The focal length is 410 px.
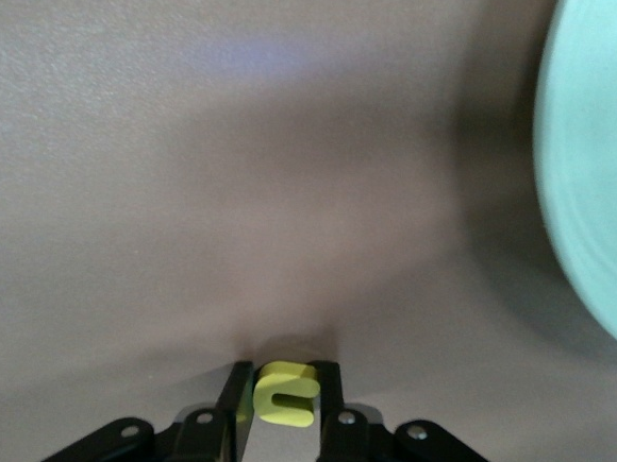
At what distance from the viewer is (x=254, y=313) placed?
0.489 ft

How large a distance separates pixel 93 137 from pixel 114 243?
0.035 metres

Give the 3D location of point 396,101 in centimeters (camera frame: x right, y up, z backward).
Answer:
(2.7, 4.1, -12.9)

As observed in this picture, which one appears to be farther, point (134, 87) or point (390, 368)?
point (390, 368)

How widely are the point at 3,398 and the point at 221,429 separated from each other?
0.101 meters

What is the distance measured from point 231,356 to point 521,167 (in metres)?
0.123

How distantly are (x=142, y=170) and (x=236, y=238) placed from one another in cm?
3.7

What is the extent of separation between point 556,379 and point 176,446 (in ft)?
0.484

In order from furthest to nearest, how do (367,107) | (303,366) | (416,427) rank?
(303,366)
(367,107)
(416,427)

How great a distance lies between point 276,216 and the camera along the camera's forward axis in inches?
5.46

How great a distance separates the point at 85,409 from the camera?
158 mm

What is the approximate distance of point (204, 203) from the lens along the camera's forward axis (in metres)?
0.136

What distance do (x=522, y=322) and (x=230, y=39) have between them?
143 millimetres

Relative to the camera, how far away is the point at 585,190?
0.131 m

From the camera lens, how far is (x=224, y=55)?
123 millimetres

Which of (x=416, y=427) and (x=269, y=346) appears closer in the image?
(x=416, y=427)

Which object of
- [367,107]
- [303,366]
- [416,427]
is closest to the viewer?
[416,427]

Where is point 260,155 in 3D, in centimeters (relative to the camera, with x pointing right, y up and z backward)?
(-1.5, 2.4, -13.2)

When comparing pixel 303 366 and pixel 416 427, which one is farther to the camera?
pixel 303 366

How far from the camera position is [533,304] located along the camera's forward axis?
0.499 feet

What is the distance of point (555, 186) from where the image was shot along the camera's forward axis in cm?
11.5

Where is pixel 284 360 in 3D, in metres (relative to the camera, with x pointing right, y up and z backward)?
(-0.009, -0.049, -0.156)

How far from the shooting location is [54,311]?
5.72 inches
